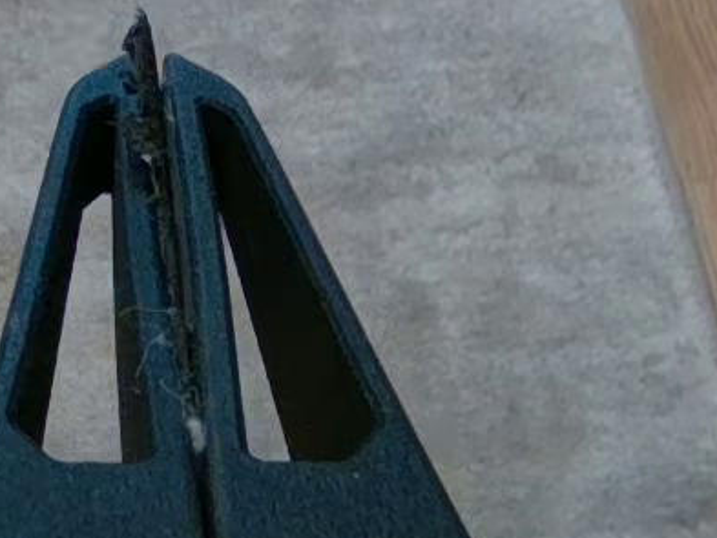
Prompt: Report the depth value at the point at (633,351). [centimetres] Answer in JSON.
Response: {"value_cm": 75.1}

Prompt: What's the distance from my viewpoint to the point at (460,312) (centimetres)? Answer in JSON.
Response: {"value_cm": 74.4}

Prompt: How far does the point at (610,526) lie from the point of view of this shot (centimetres)? Answer in JSON.
Response: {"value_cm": 71.5}

